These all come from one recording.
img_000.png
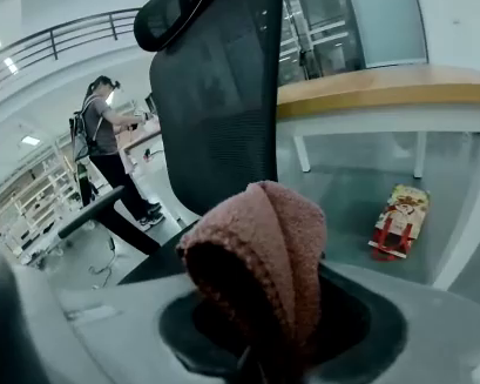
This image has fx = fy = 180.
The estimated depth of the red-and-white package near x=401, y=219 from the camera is 56.5 centimetres.
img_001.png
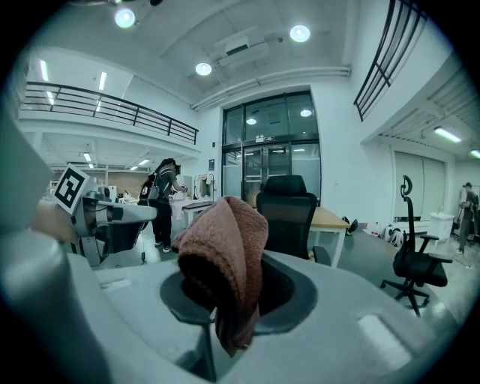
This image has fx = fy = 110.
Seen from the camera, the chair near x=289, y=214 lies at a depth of 85.3 centimetres.
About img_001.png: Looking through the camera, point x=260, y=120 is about 350.1 centimetres away.
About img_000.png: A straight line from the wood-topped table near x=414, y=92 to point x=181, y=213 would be 179.7 centimetres long.
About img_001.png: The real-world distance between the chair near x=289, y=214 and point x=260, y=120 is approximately 382.7 centimetres.
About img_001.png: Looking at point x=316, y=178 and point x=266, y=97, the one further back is point x=266, y=97.
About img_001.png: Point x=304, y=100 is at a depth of 278.5 centimetres.
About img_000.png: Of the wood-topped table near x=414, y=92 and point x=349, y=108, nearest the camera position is the wood-topped table near x=414, y=92.
